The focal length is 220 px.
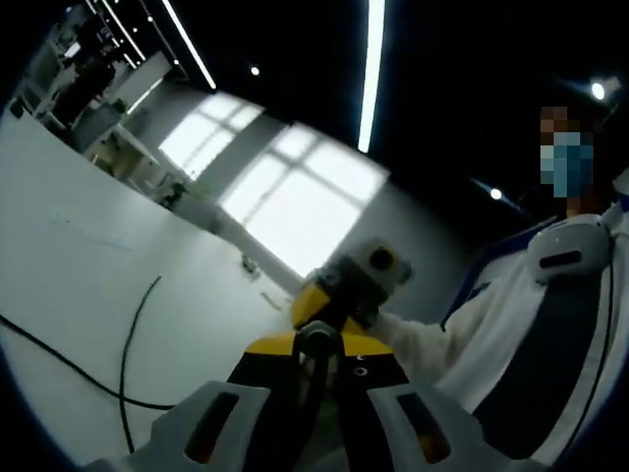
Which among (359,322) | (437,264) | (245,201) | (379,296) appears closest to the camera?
(359,322)

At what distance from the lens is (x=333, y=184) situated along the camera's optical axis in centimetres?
274.8

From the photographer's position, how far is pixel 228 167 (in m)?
2.948

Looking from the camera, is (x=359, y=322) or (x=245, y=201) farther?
(x=245, y=201)

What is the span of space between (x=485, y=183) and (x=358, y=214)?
166.7cm

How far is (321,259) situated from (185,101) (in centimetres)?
459.7

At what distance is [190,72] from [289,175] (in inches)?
161.26

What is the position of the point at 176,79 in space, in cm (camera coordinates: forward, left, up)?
(379.5, 377.7, 425.7)

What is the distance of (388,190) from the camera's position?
265.0cm

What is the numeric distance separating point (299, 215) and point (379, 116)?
160.9 cm

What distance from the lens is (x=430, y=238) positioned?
2.455 meters

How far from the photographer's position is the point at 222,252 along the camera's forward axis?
1441mm

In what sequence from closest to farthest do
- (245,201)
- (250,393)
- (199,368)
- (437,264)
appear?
(250,393) < (199,368) < (437,264) < (245,201)

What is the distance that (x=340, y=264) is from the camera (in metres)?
0.245

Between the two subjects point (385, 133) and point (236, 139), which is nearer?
point (385, 133)

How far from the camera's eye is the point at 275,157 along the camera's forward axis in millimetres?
2935

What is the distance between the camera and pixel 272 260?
8.492 feet

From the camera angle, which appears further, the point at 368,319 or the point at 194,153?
the point at 194,153

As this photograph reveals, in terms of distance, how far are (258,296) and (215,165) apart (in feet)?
8.588

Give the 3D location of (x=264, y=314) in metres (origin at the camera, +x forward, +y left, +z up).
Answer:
(0.964, 0.241, -0.376)

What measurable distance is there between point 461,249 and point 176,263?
9.785ft

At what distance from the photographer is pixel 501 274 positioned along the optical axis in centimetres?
160.1

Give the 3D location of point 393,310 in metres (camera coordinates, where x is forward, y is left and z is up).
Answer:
(2.300, -0.920, -0.875)
